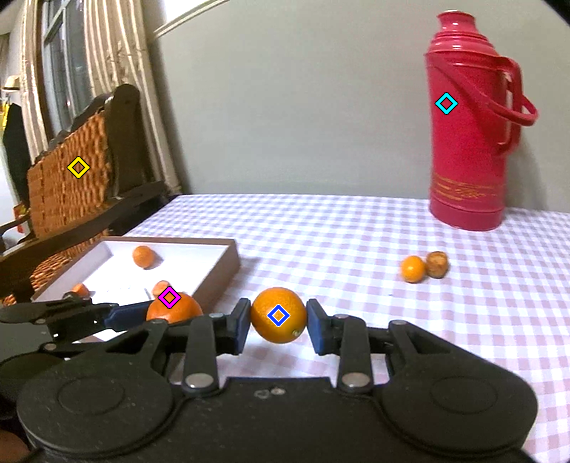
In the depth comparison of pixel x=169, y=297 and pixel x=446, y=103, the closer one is pixel x=169, y=297.
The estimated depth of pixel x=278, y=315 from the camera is 5.1 inches.
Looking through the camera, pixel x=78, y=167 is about 28.6 inches away.
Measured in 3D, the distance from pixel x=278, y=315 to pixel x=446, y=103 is 15.4 inches.
